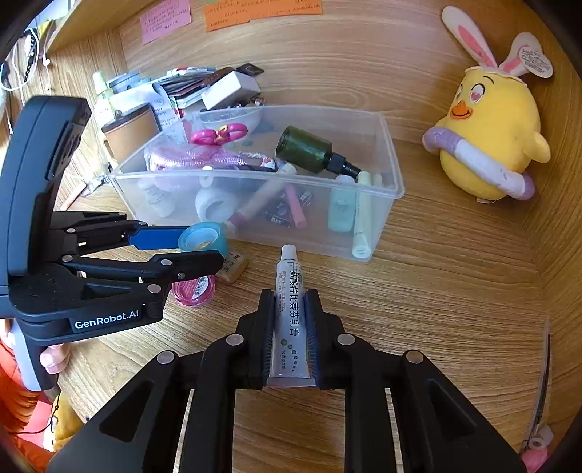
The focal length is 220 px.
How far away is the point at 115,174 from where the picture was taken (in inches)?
6.63

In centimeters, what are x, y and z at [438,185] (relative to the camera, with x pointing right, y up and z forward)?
(19.5, 7.3, 23.3)

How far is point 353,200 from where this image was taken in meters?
0.128

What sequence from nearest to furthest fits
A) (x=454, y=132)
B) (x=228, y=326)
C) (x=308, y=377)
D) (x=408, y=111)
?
(x=308, y=377)
(x=228, y=326)
(x=454, y=132)
(x=408, y=111)

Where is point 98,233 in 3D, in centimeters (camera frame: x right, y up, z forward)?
(-13.3, 0.7, 11.9)

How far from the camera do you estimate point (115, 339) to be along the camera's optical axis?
138 millimetres

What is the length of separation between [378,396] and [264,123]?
28.8 cm

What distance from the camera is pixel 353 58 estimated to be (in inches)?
9.56

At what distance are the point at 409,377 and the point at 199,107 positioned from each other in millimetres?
417

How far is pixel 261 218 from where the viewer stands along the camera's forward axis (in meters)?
0.166

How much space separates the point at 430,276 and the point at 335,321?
0.119m

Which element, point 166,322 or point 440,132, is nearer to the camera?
point 166,322

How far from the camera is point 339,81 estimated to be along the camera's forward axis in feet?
0.919

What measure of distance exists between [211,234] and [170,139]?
0.165 metres

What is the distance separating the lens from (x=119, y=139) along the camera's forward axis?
238mm

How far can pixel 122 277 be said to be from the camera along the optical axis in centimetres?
9.3

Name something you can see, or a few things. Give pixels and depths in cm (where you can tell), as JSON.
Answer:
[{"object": "pink paper note", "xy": [166, 20]}, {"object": "orange paper note", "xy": [262, 13]}, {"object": "brown cylindrical container", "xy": [131, 132], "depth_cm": 24.1}, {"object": "plush yellow chick toy", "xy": [490, 145]}, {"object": "wood-grain desk", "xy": [436, 309], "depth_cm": 13.7}]

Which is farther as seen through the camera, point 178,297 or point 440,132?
point 440,132
